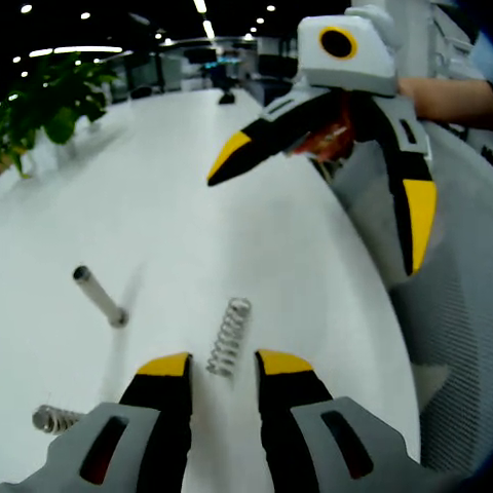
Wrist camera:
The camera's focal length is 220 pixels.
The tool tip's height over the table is fifteen millimetres.
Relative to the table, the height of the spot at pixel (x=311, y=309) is zero millimetres.
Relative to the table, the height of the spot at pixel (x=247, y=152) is seventy-eight millimetres.
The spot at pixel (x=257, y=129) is ninety-four millimetres above the table.
